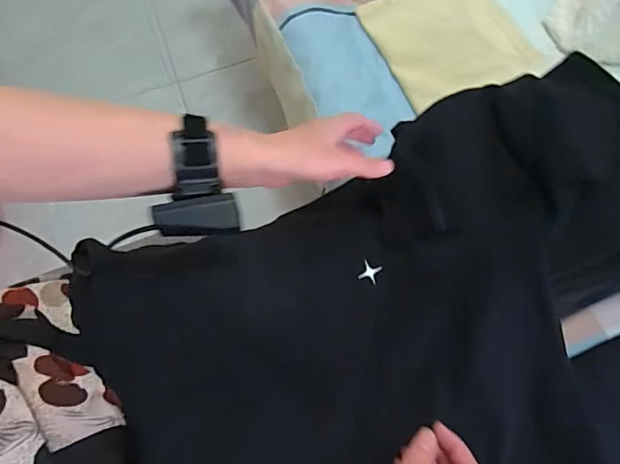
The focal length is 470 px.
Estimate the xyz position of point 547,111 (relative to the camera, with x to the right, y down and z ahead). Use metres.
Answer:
(0.258, -0.130, 0.483)

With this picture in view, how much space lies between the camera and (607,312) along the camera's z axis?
60.2cm

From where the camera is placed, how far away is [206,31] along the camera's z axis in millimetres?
1354

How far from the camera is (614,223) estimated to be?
456mm

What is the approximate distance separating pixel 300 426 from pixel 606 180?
1.401ft

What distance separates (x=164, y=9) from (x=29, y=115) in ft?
4.034

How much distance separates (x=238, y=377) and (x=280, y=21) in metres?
0.536

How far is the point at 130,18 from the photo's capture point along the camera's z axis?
52.35 inches

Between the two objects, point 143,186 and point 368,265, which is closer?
point 143,186

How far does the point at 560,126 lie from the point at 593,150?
4.2 centimetres

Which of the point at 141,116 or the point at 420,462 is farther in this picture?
the point at 141,116

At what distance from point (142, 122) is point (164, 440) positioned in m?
0.346

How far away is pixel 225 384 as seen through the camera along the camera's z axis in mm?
547

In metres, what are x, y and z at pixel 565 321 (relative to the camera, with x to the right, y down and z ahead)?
(0.347, 0.122, 0.603)

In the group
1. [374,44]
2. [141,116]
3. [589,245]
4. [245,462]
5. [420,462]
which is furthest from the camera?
[374,44]

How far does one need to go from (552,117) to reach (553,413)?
32.0cm

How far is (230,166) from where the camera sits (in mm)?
407

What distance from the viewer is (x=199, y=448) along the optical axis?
1.737 feet

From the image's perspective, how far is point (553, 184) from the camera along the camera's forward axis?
1.537 ft

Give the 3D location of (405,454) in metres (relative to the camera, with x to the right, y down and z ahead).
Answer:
(0.071, 0.162, 0.336)

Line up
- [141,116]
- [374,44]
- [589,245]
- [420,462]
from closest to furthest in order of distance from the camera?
[420,462] < [141,116] < [589,245] < [374,44]

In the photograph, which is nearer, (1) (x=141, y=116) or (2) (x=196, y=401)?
(1) (x=141, y=116)

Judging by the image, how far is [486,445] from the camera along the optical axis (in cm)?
48.2
